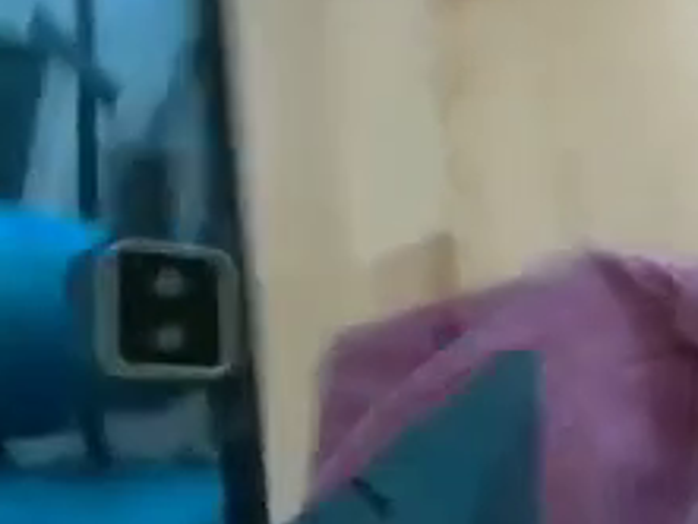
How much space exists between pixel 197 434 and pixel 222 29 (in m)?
0.157

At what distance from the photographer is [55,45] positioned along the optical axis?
98.10 inches

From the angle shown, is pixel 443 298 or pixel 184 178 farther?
pixel 184 178

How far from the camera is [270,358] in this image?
0.371 meters

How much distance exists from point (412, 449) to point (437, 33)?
267 mm

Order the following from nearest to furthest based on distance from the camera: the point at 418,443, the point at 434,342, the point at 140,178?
the point at 418,443 → the point at 434,342 → the point at 140,178

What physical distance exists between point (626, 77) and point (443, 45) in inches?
2.90

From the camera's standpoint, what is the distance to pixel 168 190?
39.1 centimetres

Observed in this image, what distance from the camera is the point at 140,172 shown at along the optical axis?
39.0 cm

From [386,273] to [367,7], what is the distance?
0.095m

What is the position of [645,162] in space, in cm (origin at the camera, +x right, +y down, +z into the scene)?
(7.9, -2.7, 26.5)

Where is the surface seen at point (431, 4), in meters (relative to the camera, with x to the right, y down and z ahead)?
(0.027, -0.084, 0.335)

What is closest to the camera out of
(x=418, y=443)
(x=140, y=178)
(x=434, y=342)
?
(x=418, y=443)

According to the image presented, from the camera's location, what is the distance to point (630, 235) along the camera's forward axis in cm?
26.6

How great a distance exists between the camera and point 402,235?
1.084ft

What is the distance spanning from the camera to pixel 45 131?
8.035ft

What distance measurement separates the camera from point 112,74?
233.1cm

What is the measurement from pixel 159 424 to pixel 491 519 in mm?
316

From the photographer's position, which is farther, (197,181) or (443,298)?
(197,181)

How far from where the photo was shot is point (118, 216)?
1.232 feet

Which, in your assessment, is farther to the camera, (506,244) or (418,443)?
(506,244)

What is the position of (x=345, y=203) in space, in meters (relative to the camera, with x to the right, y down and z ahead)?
(0.000, -0.020, 0.353)

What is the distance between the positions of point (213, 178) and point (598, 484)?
0.214 m
